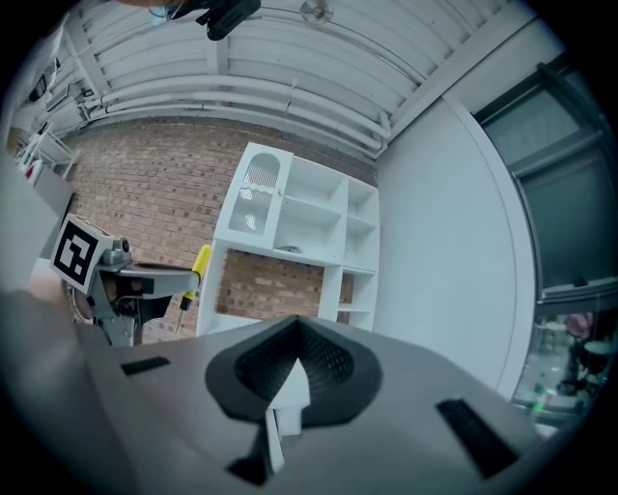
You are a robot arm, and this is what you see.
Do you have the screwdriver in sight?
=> Yes
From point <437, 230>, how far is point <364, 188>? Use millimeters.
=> About 605 mm, straight-line.
